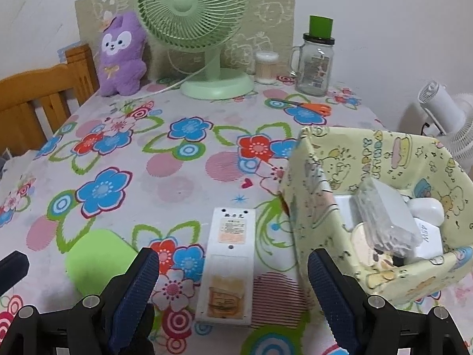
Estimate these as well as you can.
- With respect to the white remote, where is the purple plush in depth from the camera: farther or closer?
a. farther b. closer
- a
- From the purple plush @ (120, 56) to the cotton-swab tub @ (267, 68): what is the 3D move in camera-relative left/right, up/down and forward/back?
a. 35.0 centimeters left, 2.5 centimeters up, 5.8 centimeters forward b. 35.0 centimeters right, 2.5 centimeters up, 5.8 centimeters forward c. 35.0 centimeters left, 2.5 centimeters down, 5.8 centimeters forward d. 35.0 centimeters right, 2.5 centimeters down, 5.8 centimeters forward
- d
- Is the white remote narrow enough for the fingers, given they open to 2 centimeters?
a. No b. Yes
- a
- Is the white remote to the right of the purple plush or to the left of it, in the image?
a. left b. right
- b
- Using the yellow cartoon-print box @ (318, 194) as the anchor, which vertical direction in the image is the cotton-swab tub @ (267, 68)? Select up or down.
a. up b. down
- a
